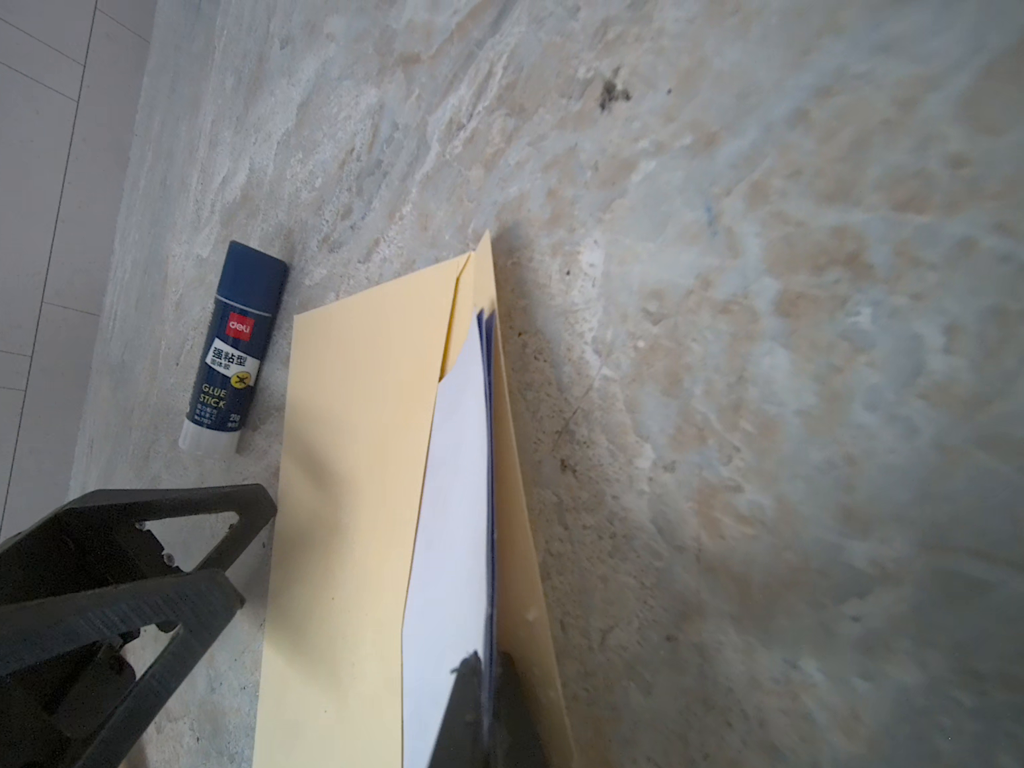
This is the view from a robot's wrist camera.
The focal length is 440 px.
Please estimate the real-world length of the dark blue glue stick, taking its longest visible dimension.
It's 94 millimetres long.

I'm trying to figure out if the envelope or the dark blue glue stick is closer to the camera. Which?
The envelope is nearer the lens.

